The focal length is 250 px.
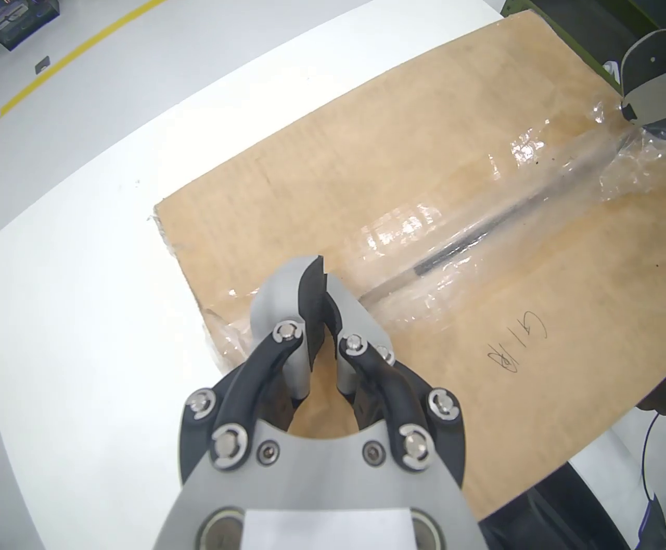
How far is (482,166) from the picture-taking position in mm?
150

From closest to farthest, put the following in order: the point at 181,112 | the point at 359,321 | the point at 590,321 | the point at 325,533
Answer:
the point at 325,533 → the point at 359,321 → the point at 590,321 → the point at 181,112

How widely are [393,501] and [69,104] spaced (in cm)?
201.7

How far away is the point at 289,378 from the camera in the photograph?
8.9 cm

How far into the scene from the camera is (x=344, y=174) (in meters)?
0.154

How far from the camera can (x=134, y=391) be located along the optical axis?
298 millimetres

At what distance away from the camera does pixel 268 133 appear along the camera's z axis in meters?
0.348

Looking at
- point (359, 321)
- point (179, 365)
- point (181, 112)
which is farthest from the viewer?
point (181, 112)

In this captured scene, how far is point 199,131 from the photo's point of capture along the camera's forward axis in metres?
0.357

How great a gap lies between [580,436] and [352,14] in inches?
22.51

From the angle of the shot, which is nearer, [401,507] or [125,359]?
[401,507]

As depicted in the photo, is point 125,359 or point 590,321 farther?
point 125,359

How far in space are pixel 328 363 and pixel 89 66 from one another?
2086 millimetres

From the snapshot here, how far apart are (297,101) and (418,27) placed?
0.227 metres

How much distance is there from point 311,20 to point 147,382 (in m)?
1.665

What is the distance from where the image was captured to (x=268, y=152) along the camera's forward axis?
158mm

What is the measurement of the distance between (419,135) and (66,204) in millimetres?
502

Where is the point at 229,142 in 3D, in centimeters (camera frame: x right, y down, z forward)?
(-13.6, -19.3, 35.0)

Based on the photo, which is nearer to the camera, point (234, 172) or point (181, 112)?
point (234, 172)

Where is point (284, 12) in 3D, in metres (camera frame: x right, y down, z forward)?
(-0.203, -1.356, 1.186)

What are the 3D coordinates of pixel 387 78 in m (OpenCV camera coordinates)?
(0.043, -0.134, 0.162)

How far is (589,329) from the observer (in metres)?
0.128

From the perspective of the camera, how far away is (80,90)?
1191 mm
